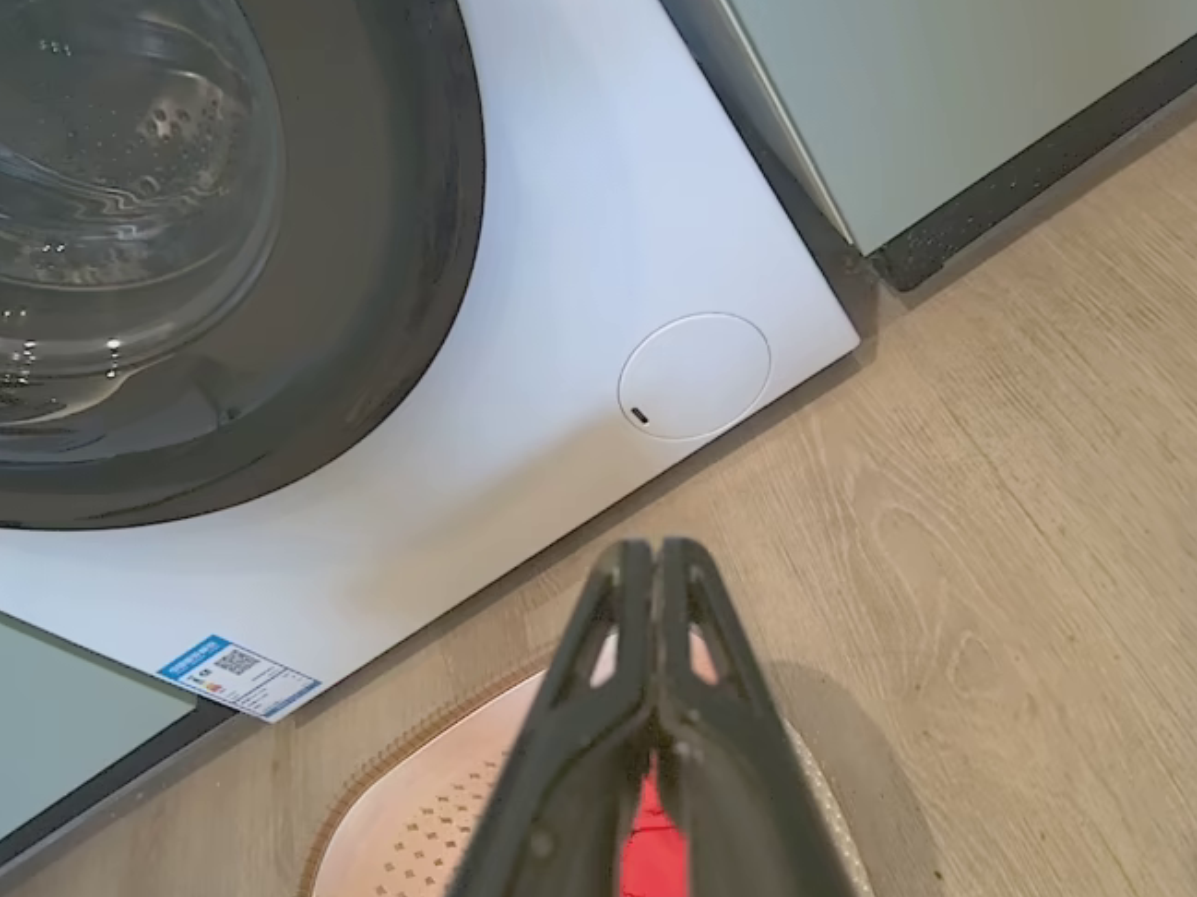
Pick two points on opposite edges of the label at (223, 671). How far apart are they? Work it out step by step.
Physical size ≈ 10.7 cm
Edges: (182, 654), (298, 703)
Size in pixels = √((298 - 182)² + (703 - 654)²) = 126 px
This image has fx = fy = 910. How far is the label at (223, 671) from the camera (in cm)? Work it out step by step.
Depth = focal length · physical size / size in pixels = 910 · 10.7 / 126 = 77.3 cm
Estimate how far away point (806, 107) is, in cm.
55.4
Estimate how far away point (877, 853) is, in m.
0.498
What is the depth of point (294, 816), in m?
0.762
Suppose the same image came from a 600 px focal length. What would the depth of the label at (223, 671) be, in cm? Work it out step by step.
Depth = focal length · physical size / size in pixels = 600 · 10.7 / 126 = 51.0 cm
